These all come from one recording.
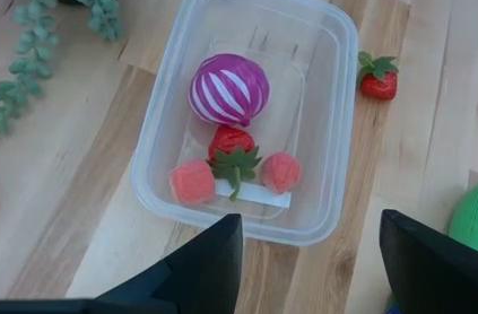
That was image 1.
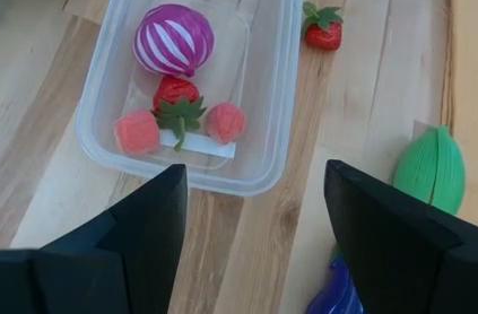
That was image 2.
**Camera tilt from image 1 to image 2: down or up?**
Down

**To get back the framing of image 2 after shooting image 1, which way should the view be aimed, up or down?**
Down

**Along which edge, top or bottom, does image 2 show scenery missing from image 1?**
Bottom

